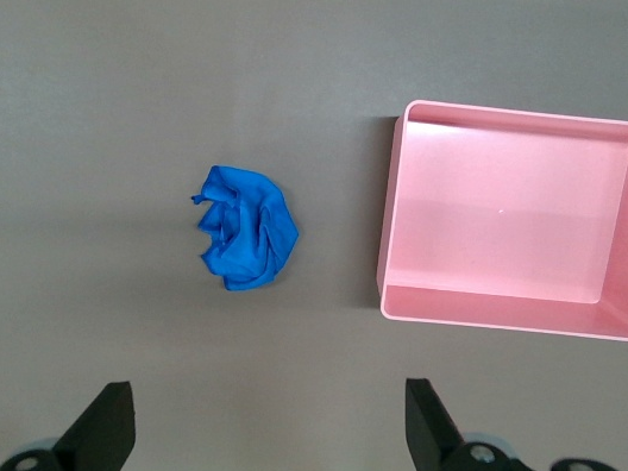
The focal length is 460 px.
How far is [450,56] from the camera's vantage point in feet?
1.85

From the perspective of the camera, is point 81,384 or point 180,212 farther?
point 81,384

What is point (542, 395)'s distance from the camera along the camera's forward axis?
2.153ft

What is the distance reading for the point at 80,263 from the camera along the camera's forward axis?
0.61m

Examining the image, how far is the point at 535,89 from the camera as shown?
0.57 metres

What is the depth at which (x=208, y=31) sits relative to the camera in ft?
1.82

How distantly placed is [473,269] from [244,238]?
305 mm

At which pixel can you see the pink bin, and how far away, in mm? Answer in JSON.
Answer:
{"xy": [512, 220], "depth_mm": 605}

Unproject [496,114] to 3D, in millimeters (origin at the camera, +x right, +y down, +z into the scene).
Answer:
(199, -132, 501)

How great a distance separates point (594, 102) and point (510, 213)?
17.0cm

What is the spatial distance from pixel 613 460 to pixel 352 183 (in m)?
0.55

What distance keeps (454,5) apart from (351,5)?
0.13 metres

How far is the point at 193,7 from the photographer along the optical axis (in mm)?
550

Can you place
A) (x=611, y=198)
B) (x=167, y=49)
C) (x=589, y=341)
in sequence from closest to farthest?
(x=167, y=49) < (x=611, y=198) < (x=589, y=341)

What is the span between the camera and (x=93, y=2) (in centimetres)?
54.8

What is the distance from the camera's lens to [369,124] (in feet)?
1.91

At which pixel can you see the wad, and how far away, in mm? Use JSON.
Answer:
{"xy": [246, 227], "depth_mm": 568}

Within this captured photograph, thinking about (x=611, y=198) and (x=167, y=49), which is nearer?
(x=167, y=49)

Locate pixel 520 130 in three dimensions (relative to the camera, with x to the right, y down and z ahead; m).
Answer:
(0.260, -0.133, 0.581)
